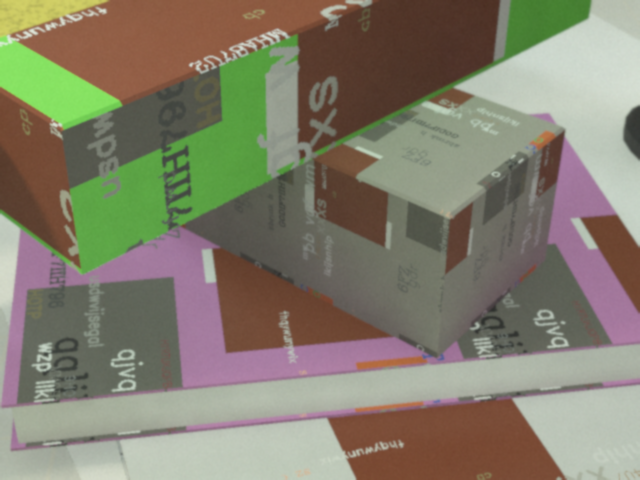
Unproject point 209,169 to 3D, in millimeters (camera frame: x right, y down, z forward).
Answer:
(-25, -16, 251)

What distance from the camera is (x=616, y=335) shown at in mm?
293

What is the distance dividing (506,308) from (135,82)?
0.12m

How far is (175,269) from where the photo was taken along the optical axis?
1.032ft

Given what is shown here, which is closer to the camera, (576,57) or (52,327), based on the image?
(52,327)

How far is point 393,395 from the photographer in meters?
0.29

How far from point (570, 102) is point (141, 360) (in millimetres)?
244

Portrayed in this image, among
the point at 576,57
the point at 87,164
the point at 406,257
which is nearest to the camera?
the point at 87,164

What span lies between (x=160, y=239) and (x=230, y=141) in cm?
8.2

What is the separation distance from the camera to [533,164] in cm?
28.5

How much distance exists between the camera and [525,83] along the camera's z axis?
1.536 feet

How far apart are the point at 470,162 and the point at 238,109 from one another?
0.209 feet

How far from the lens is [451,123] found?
293mm

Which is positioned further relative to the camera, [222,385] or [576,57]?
[576,57]

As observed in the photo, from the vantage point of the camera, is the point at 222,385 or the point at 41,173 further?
the point at 222,385

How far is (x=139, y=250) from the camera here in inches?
12.67

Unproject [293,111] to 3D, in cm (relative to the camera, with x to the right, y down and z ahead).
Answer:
(-0.6, -3.1, 26.4)

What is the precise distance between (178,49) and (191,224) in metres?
0.09

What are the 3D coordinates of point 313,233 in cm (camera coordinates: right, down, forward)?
(-0.2, -0.2, 29.2)

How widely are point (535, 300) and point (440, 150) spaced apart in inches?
2.13

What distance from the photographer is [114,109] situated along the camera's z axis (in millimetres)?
223

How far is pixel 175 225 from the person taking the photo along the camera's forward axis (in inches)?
9.88

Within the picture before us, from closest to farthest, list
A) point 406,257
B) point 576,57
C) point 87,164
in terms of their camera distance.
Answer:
point 87,164 < point 406,257 < point 576,57
